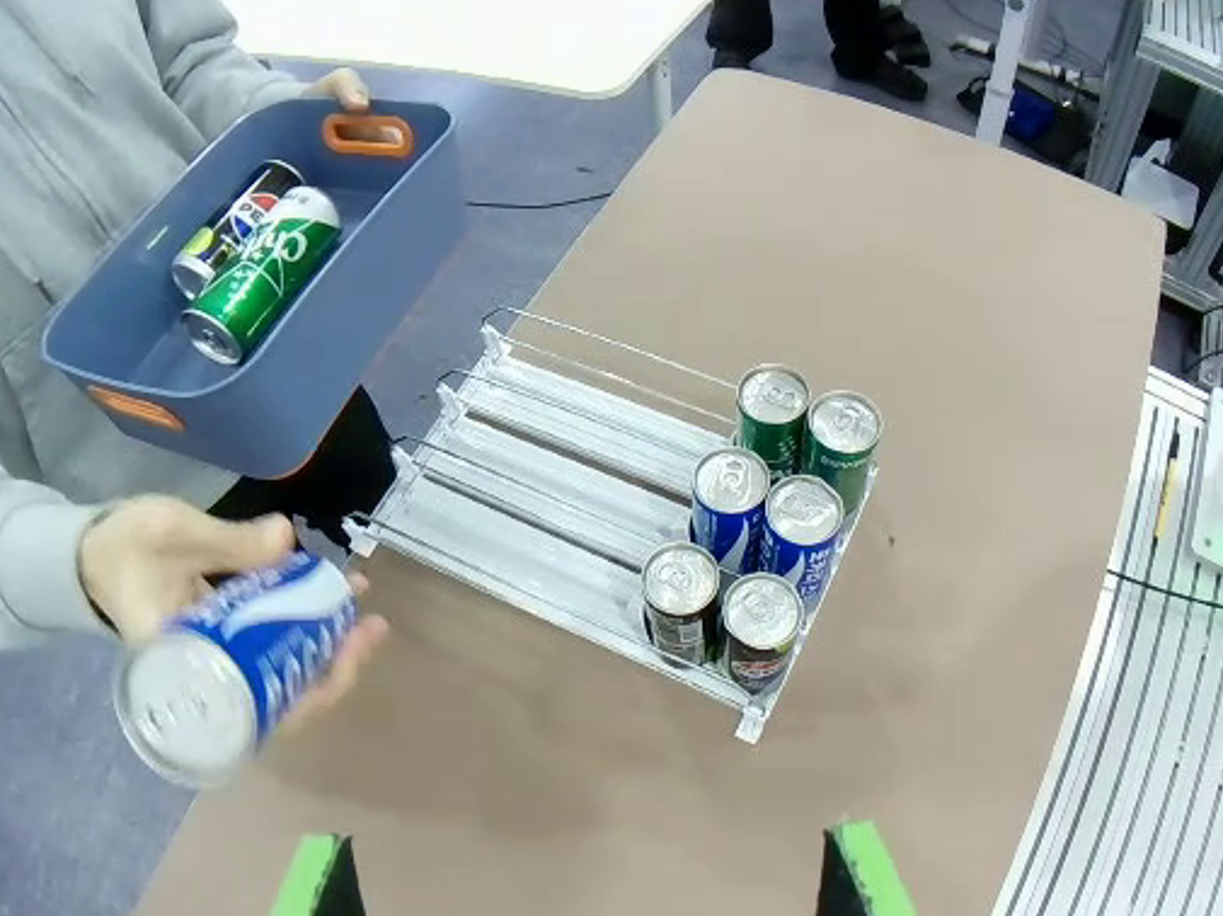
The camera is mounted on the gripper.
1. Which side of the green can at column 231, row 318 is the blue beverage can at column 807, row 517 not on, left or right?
left
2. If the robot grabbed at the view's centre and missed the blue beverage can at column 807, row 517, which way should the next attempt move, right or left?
right
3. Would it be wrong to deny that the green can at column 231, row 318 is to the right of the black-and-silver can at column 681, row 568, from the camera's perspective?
no
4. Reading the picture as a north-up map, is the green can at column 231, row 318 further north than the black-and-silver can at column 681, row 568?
yes
